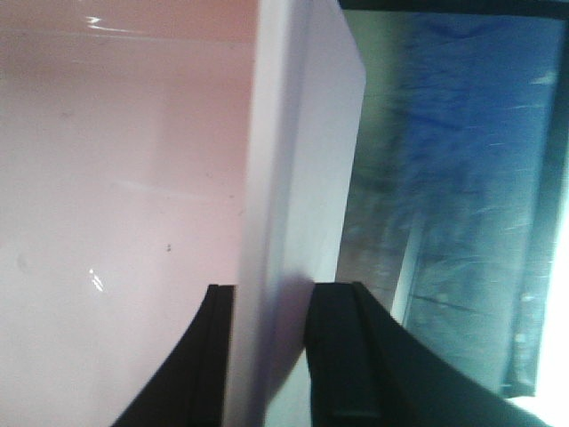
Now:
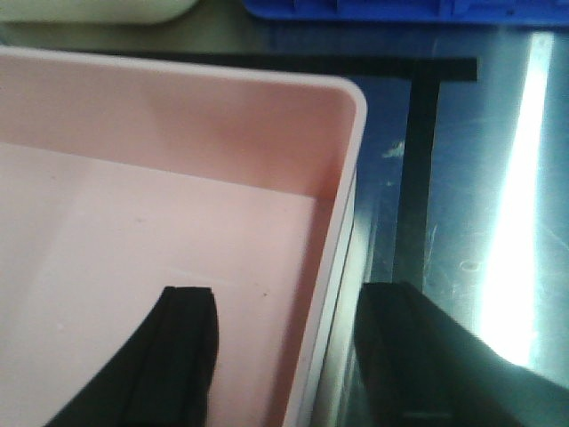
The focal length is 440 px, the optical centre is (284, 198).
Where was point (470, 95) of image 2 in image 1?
out of view
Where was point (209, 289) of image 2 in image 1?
on the gripper
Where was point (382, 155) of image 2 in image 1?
[527, 84]
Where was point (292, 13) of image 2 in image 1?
out of view
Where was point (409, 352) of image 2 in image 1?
on the gripper
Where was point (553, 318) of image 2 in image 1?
out of view
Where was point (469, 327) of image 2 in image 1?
out of view
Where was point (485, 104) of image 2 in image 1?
out of view
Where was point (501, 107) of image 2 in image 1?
out of view
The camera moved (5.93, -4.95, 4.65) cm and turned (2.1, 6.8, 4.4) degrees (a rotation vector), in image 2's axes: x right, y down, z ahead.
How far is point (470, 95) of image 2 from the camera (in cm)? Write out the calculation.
Same point in image 1: out of view, so can't triangulate
Depth ≈ 28.0 cm
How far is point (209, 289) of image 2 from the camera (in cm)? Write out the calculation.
Same point in image 1: it moves with the camera, so can't triangulate
Depth ≈ 10.5 cm
